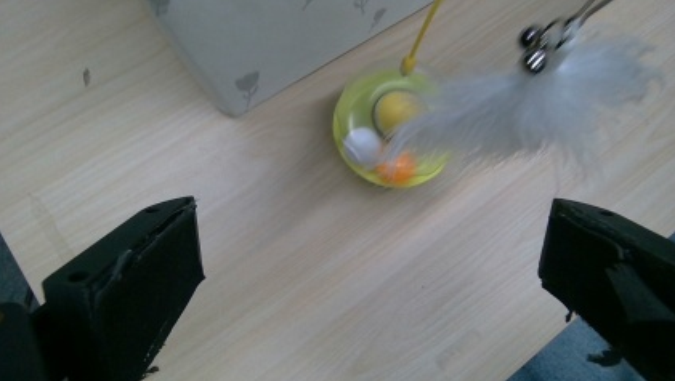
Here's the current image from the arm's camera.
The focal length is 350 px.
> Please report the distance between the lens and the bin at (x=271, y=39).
~8.5 inches
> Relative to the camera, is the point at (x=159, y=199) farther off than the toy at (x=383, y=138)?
yes
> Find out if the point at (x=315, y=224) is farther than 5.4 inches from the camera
yes
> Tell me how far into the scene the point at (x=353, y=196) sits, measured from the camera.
~10.7 inches
